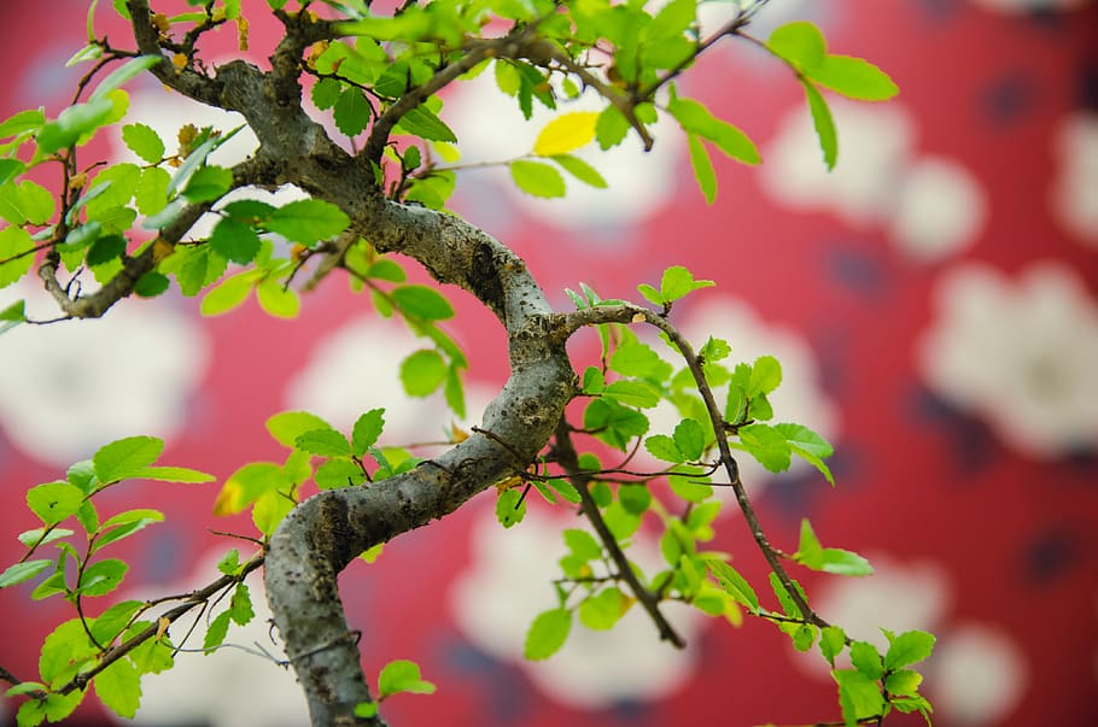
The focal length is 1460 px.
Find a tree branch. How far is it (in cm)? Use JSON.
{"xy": [714, 417], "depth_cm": 36.3}
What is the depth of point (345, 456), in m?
0.37
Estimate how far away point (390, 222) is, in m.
0.38
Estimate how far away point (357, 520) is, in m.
0.35
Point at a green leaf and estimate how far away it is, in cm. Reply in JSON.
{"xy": [714, 130], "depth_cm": 32.2}
